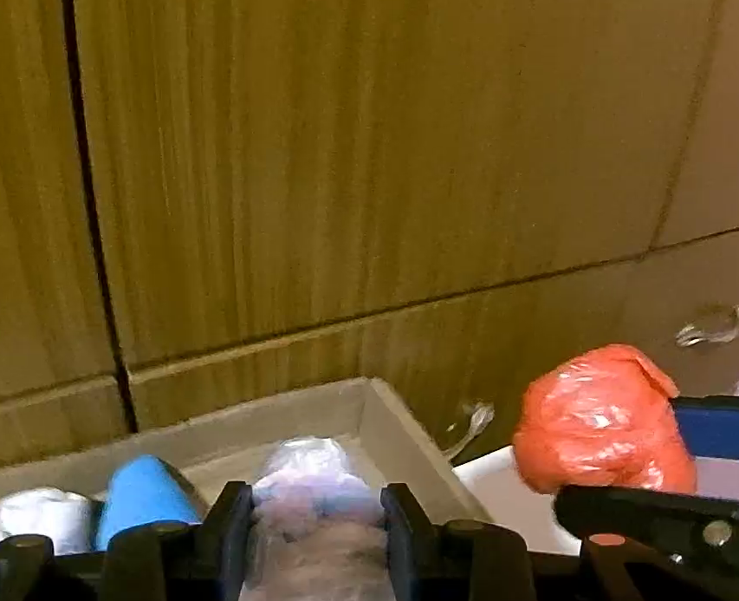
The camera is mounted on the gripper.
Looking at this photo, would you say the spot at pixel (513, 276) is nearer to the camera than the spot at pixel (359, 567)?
no
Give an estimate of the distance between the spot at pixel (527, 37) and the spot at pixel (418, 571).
about 263 millimeters
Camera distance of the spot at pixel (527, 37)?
about 285 millimeters
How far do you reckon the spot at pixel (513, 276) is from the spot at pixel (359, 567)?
about 274 millimeters
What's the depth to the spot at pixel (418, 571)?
about 96 millimeters
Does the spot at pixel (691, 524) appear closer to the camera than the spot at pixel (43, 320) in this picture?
yes
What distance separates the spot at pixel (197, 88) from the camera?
about 241 millimeters
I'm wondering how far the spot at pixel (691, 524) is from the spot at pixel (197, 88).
about 226 millimeters
